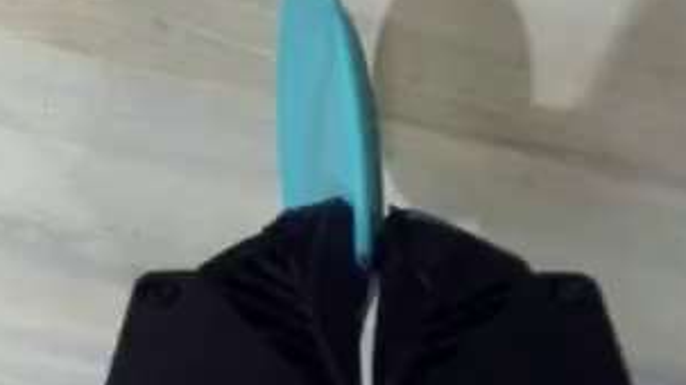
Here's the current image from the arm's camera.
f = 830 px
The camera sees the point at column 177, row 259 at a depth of 41.9cm.
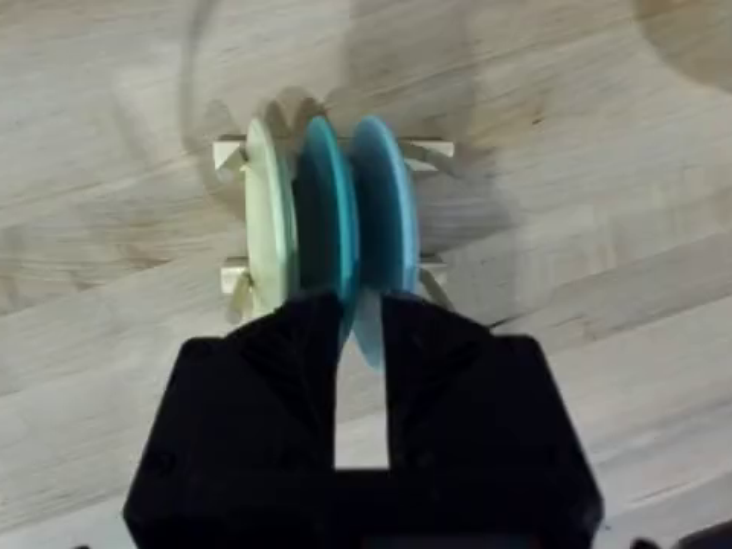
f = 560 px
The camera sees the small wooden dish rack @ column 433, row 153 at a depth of 30.0cm.
